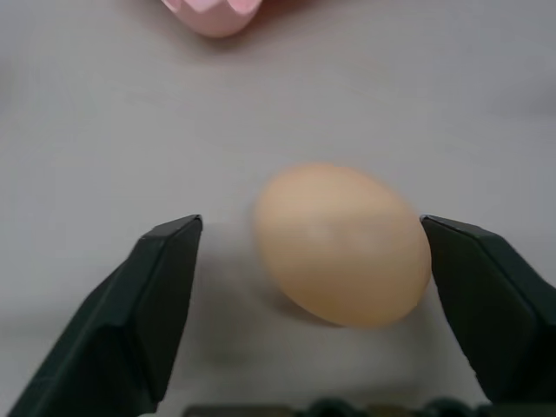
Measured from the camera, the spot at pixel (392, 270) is 7.9 centimetres away.
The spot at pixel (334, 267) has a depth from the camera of 7.8 centimetres.
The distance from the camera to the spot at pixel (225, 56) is 14.5 centimetres.
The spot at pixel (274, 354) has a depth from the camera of 9.0 centimetres.
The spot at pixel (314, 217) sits 8.1 centimetres from the camera.
